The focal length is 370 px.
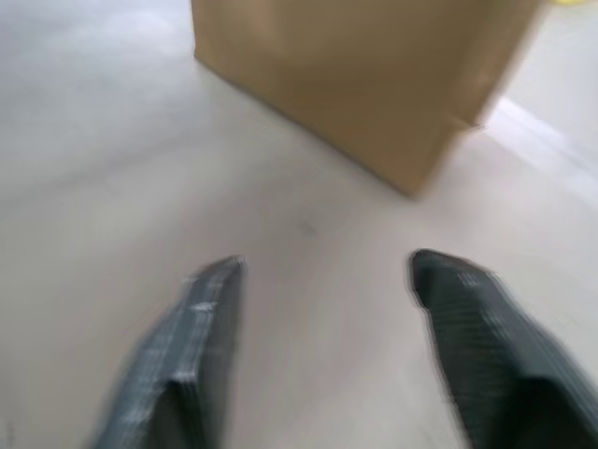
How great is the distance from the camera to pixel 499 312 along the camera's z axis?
6.7cm

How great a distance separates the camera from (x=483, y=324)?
6.8cm

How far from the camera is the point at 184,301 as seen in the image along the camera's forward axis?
7.2 centimetres

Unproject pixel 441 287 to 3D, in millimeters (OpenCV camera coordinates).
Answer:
(35, 15, 88)

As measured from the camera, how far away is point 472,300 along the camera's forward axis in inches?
2.82

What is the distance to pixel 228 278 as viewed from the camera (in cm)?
8.2

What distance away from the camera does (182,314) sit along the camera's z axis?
6.8 cm

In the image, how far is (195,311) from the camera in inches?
2.72

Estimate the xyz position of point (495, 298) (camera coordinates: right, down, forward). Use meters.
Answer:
(0.039, 0.014, 0.070)

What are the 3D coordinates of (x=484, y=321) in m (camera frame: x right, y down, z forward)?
(0.035, 0.018, 0.067)

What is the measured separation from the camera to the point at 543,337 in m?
0.063

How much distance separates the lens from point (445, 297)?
3.36 inches
